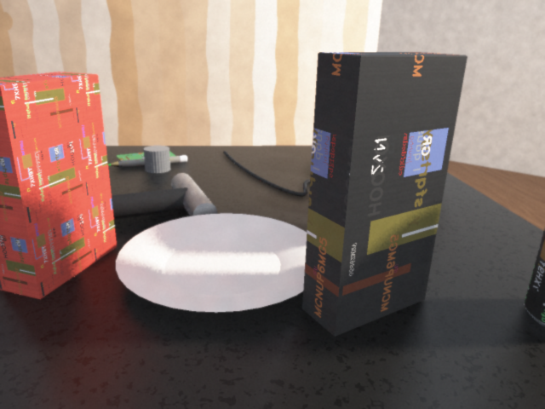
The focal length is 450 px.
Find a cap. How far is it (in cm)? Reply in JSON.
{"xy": [157, 158], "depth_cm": 63.5}
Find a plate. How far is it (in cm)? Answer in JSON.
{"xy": [215, 262], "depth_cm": 39.2}
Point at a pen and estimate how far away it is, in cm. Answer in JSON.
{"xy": [142, 162], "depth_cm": 66.8}
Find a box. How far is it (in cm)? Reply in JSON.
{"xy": [52, 181], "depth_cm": 33.4}
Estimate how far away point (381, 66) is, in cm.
25.1
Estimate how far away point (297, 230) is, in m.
0.434
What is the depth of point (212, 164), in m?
0.693
